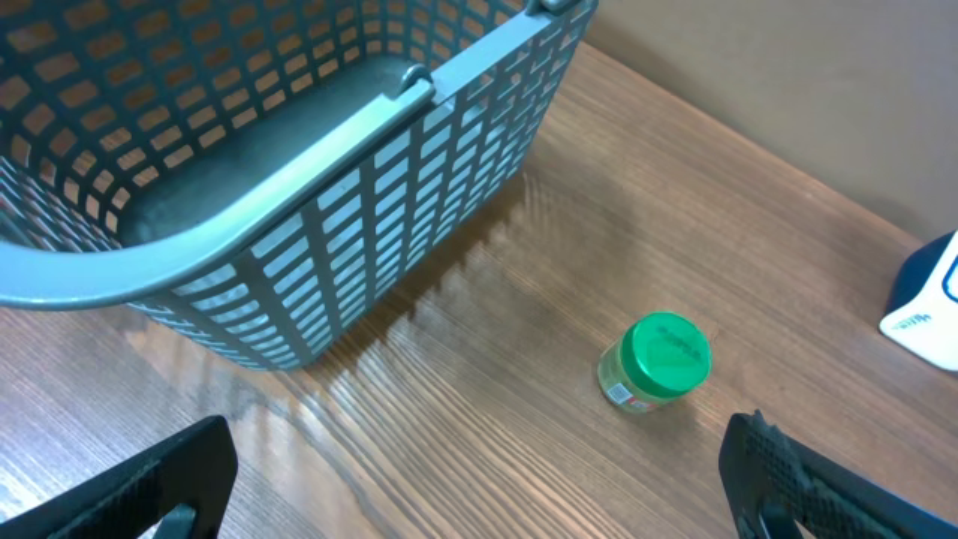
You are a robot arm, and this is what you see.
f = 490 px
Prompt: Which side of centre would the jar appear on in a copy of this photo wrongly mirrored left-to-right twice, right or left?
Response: right

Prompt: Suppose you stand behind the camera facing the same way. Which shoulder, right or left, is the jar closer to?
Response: right

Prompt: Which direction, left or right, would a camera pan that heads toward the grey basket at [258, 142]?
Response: left

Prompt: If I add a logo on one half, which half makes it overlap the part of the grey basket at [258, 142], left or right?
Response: left

